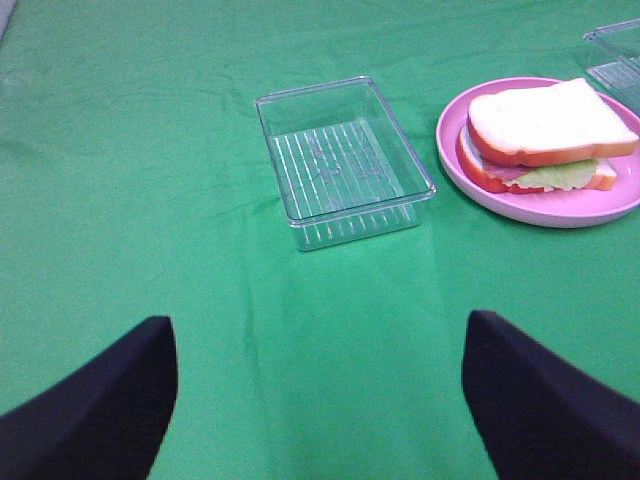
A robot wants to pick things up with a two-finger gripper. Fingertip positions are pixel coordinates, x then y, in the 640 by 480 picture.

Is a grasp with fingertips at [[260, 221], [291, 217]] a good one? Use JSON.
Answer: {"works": false, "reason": "off_balance"}

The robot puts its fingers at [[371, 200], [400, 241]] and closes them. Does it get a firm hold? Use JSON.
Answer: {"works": true}

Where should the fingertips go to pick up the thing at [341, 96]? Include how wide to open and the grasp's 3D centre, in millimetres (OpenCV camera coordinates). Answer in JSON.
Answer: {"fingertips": [[379, 168], [426, 158]], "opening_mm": 50, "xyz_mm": [86, -55, 498]}

